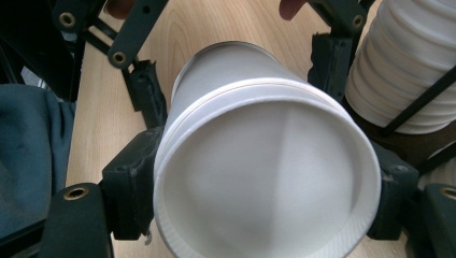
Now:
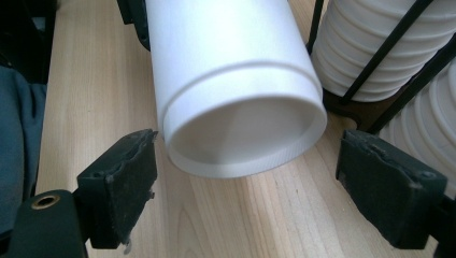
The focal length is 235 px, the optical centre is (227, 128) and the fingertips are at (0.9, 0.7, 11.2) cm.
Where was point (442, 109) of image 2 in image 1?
out of view
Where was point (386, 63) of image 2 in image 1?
[441, 97]
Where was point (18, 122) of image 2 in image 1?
[48, 144]
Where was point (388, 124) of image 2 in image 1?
[444, 165]
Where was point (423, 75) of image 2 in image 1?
out of view
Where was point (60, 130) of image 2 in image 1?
[86, 153]
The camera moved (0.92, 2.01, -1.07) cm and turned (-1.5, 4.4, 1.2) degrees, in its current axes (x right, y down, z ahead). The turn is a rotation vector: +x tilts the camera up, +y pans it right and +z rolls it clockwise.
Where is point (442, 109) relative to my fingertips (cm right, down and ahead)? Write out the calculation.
Same point in image 1: out of view, so can't triangulate
Depth ≈ 12.0 cm
Right of the camera = (x − centre x) × depth ÷ focal length = (442 − 227) × 12.0 ÷ 235 = 11.0 cm
Down from the camera = (y − centre y) × depth ÷ focal length = (109 − 128) × 12.0 ÷ 235 = -1.0 cm
Offset = (right, down, depth) − fingertips = (11.0, -1.0, 12.0) − (0.9, 0.7, 11.2) = (10.1, -1.7, 0.8) cm
Between the fingers? no
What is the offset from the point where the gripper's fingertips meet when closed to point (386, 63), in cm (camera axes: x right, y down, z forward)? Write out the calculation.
Same point in image 1: (441, 97)
Lens distortion: small
With the camera's turn undone = (441, 97) rotated by (1.5, -4.4, -1.2) degrees = (410, 89)
Parallax in y = 89 − 63 = 26 px
Pixels from centre = 89 − 128 = -39 px
Depth = (focal length × move down − pixels from centre × move ahead) ÷ parallax = (235 × 2.01 − (-39) × (-1.07)) ÷ 26 = (472.35 − 41.73) ÷ 26 = 430.62 ÷ 26 = 16.6 cm
Right of the camera = (x − centre x) × depth ÷ focal length = (386 − 227) × 16.6 ÷ 235 = 11.2 cm
Down from the camera = (y − centre y) × depth ÷ focal length = (63 − 128) × 16.6 ÷ 235 = -4.6 cm
Offset = (right, down, depth) − fingertips = (11.2, -4.6, 16.6) − (0.9, 0.7, 11.2) = (10.3, -5.3, 5.4) cm
Between the fingers? no
